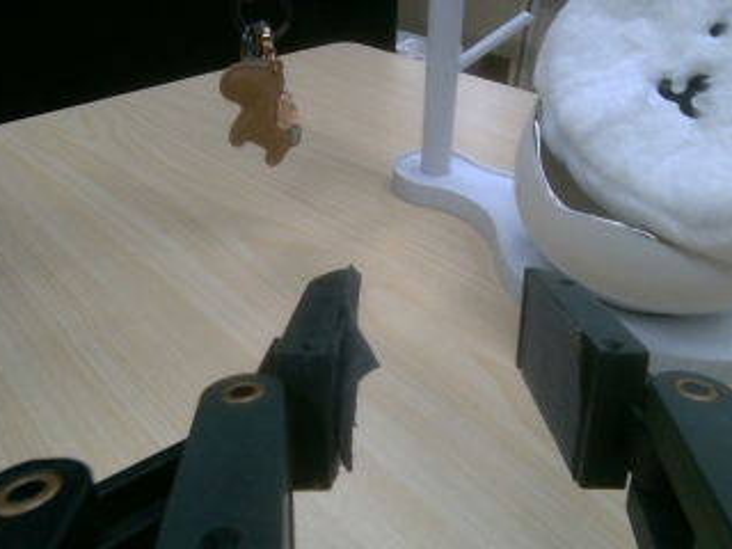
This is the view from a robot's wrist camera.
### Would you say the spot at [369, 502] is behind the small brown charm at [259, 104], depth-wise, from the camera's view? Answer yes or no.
no

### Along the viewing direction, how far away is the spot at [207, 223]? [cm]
32 cm

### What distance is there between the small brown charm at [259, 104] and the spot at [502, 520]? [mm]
210 mm

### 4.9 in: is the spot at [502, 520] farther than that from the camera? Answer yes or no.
yes

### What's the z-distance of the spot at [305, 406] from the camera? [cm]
7 cm

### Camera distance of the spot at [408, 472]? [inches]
7 in

